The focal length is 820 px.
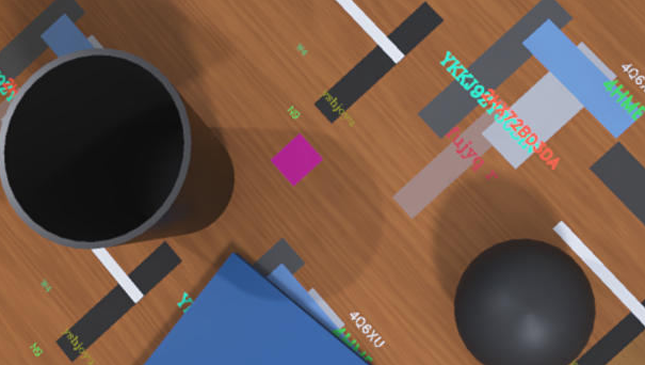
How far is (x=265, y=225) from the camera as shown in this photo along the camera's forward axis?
0.448 m

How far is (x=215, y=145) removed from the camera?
41.0cm

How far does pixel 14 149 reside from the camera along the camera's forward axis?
369 millimetres

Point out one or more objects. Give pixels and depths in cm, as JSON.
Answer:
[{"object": "ball", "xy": [525, 308], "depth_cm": 35.3}, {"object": "cup", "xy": [110, 154], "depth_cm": 43.8}]

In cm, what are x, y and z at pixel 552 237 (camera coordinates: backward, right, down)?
(-41.9, 12.0, 2.9)

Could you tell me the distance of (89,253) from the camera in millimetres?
464

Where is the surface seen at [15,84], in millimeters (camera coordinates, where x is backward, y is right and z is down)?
(-485, -177, -56)

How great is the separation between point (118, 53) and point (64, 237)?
8.2cm

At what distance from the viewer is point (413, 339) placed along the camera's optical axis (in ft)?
1.395

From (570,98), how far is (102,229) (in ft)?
0.809

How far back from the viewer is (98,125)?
0.418 m

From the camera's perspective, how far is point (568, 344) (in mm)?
357

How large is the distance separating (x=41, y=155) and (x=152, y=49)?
0.112 m

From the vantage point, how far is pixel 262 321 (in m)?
0.432

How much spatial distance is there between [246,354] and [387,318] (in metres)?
0.076

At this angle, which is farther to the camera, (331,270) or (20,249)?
(20,249)
